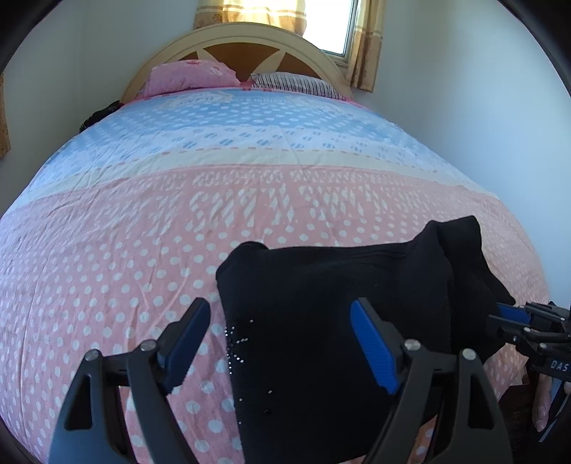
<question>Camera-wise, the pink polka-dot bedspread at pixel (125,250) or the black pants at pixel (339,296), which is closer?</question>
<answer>the black pants</answer>
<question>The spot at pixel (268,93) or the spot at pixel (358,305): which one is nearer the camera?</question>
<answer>the spot at pixel (358,305)</answer>
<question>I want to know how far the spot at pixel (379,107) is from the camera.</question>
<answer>161.6 centimetres</answer>
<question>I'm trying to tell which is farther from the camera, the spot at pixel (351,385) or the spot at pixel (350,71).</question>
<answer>the spot at pixel (350,71)</answer>
